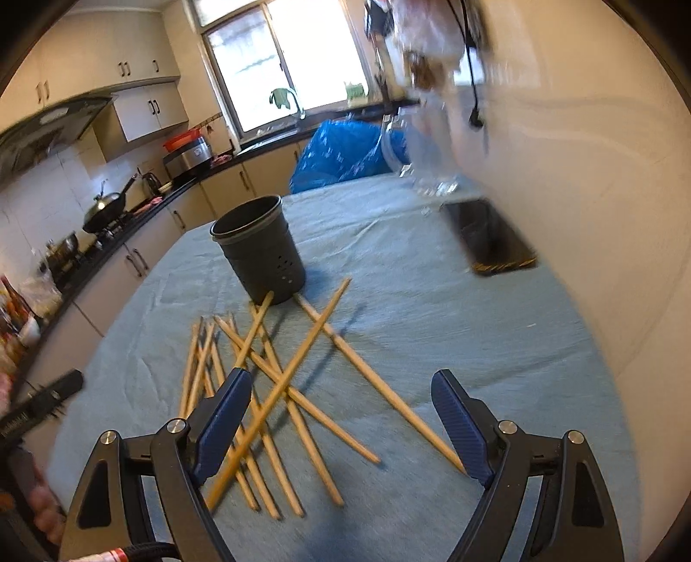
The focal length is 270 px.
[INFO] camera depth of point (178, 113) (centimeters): 143.3
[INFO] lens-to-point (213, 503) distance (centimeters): 13.7
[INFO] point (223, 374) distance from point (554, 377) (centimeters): 28.7
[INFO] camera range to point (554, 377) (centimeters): 14.4
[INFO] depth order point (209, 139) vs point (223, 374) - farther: point (209, 139)
